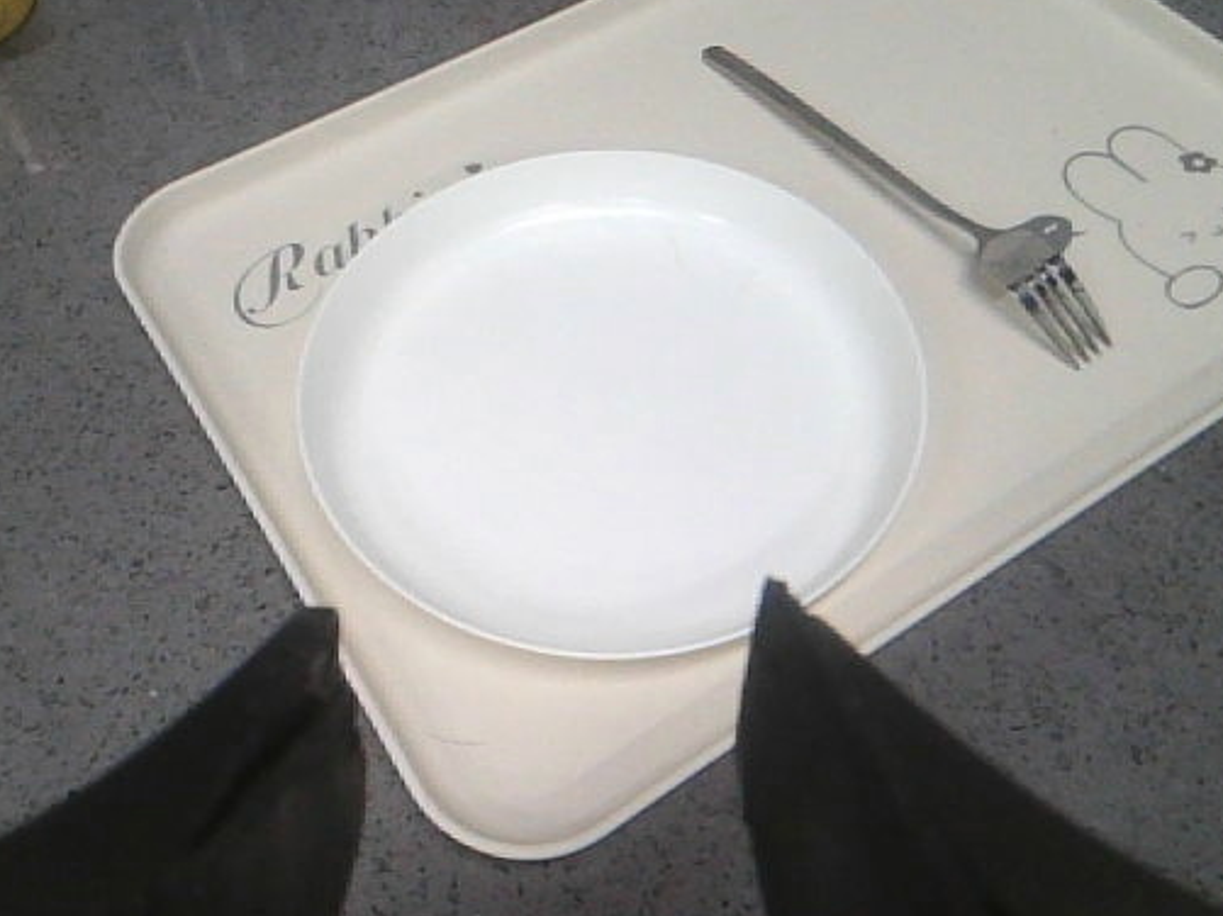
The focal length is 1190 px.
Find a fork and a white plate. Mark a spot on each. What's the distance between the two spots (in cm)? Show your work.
Fork: at (1022, 259), depth ≈ 37.8 cm
White plate: at (615, 386), depth ≈ 36.8 cm
Offset in the image plane ≈ 13.5 cm
Depth offset = 37.8 - 36.8 = 1.0 cm
Distance = √(offset in the image plane² + depth offset²) = √(13.5² + 1.0²) = 13.5 cm
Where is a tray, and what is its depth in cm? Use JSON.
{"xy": [1000, 64], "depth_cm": 44.8}
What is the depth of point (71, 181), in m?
0.44
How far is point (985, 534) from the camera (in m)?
0.34
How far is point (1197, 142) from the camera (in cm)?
41.8
